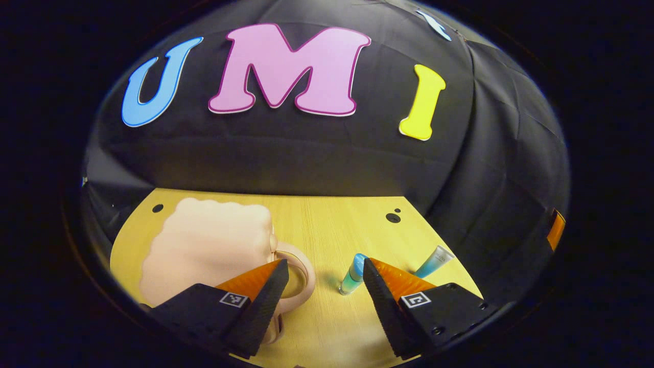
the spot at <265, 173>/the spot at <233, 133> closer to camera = The spot at <233, 133>
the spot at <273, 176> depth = 490 millimeters
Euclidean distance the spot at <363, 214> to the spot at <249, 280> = 490 millimeters
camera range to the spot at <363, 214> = 551 millimeters
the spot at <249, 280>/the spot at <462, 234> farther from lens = The spot at <462, 234>
